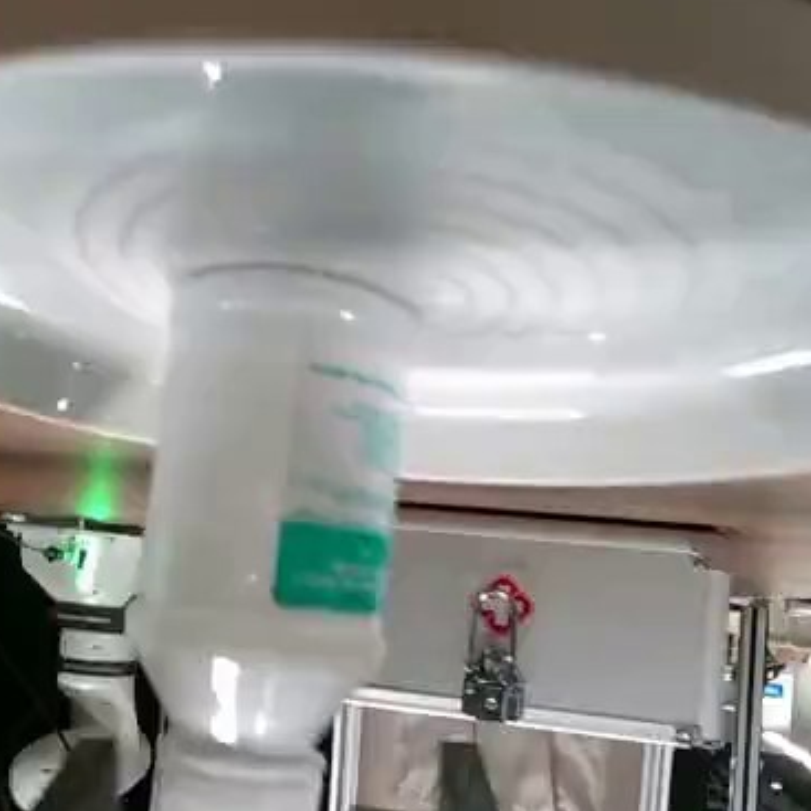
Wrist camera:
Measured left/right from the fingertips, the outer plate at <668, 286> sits 6 cm right.
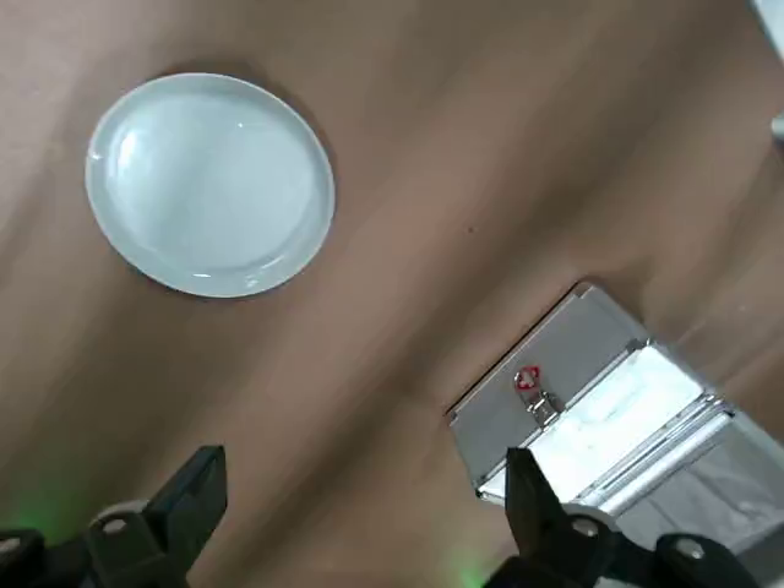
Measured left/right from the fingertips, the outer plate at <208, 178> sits 15 cm left.
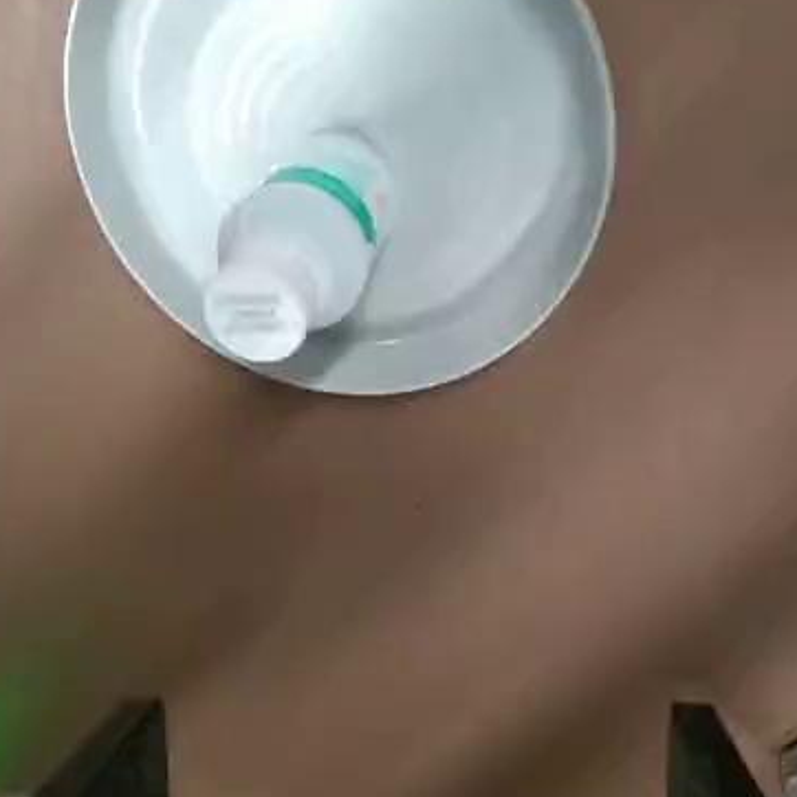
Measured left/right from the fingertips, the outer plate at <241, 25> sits 7 cm left.
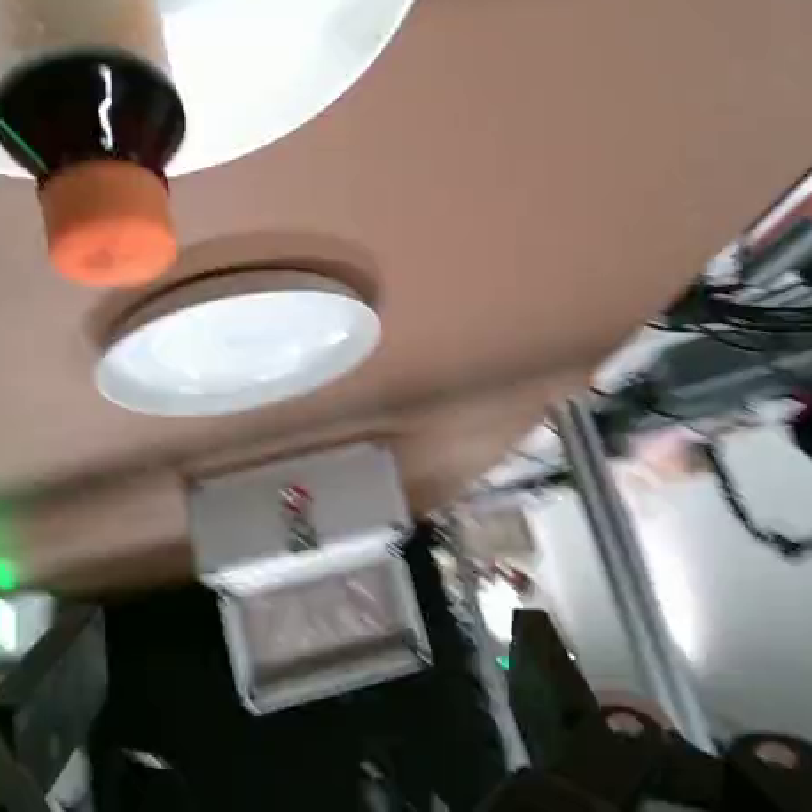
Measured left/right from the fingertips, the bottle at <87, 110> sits 4 cm left.
